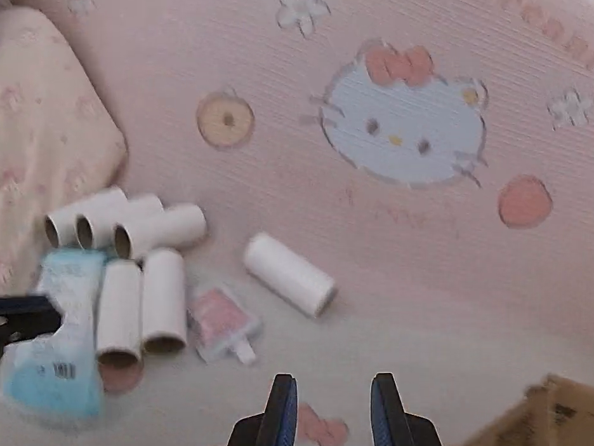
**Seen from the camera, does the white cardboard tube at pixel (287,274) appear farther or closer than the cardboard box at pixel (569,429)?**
farther

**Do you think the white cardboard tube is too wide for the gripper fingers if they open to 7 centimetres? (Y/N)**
N.

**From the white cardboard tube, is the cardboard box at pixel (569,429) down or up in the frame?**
down

